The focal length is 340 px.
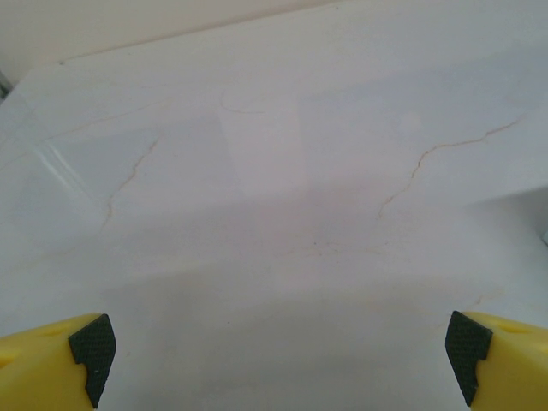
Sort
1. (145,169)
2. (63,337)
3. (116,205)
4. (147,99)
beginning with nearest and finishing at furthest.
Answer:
(63,337)
(116,205)
(145,169)
(147,99)

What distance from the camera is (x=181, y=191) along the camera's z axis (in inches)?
9.23

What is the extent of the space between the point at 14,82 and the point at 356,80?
17.63 inches

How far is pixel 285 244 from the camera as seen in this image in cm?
19.2

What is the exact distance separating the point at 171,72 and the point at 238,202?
0.22 m

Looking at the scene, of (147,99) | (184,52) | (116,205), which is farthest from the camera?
(184,52)

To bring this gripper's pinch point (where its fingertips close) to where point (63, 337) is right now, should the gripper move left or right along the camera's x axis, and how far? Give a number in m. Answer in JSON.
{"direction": "left", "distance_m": 0.050}

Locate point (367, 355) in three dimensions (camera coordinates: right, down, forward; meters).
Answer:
(0.041, 0.066, 0.146)

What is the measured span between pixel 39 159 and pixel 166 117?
0.12 metres

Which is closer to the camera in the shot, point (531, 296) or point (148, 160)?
point (531, 296)

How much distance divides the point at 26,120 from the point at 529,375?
0.43m

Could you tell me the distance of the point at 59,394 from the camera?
7.3 centimetres

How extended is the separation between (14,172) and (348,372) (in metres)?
0.31

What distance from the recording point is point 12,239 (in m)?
0.23

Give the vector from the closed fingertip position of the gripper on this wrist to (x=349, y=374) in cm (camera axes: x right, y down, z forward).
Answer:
(3.1, 3.7, 4.9)

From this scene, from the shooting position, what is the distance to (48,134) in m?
0.32

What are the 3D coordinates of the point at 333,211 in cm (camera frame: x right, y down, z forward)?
(3.5, 0.4, 20.1)

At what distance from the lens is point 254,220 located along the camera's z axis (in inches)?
8.14

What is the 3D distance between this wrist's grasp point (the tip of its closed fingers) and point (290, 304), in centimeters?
7.6

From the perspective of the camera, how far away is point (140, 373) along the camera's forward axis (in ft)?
0.51

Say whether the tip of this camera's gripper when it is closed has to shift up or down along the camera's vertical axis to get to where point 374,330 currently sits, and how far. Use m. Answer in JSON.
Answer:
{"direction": "down", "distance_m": 0.022}

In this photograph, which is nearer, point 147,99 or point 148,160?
point 148,160

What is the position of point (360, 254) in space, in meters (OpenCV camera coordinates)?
(0.046, 0.026, 0.179)

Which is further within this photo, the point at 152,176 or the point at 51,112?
the point at 51,112

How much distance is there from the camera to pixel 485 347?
0.08 metres

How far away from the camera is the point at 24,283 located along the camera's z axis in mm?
203

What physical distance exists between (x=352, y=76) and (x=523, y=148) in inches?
5.75
